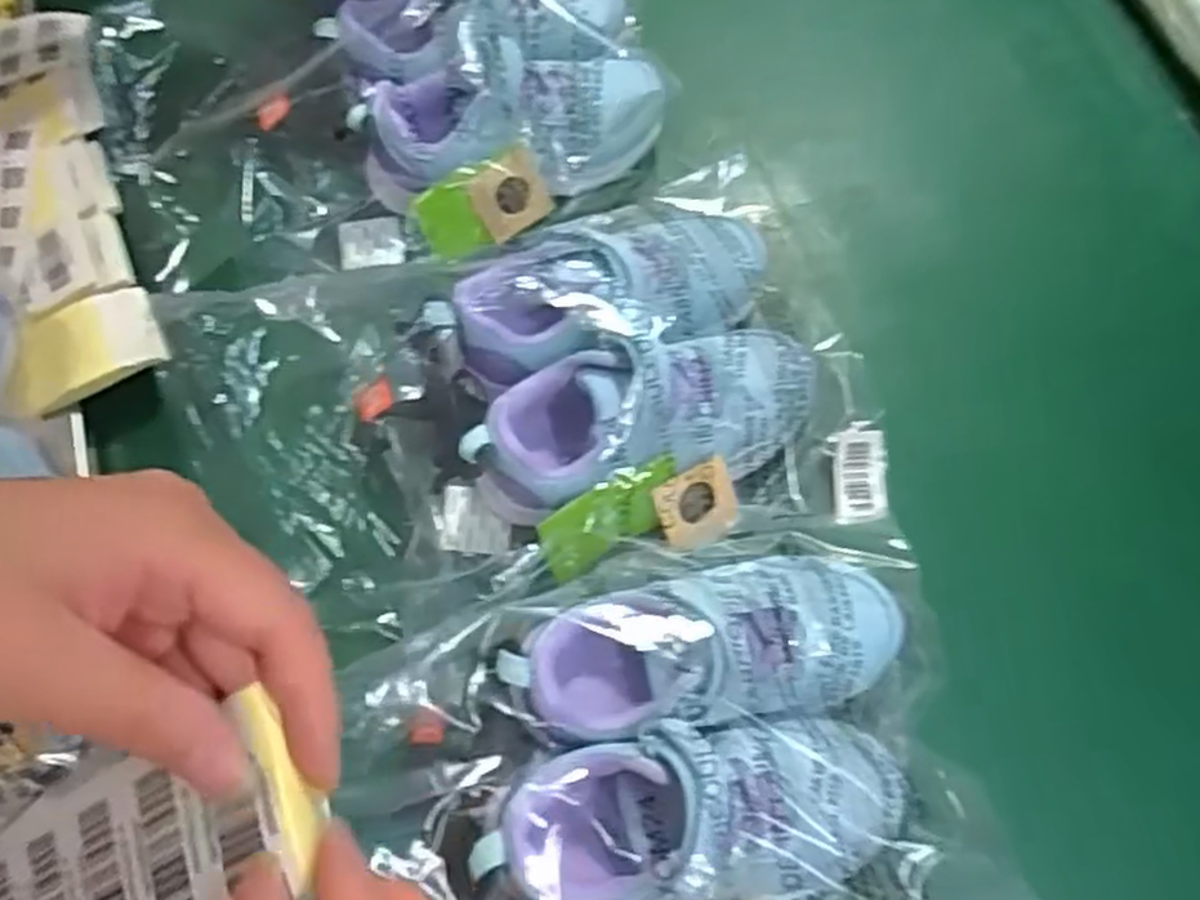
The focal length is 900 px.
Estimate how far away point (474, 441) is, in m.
0.42
